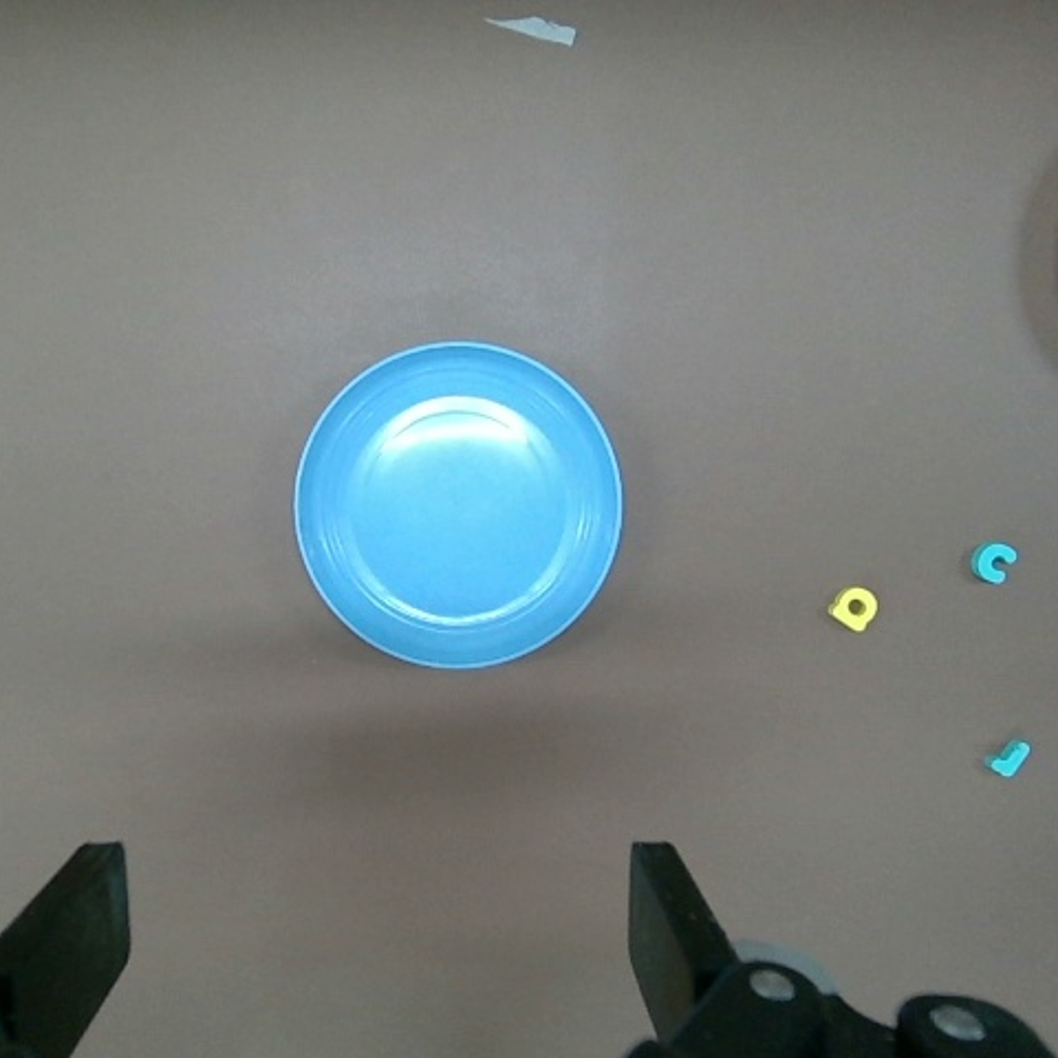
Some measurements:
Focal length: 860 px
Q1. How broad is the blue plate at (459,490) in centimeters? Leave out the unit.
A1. 19.6

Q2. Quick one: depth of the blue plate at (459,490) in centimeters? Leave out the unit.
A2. 53.4

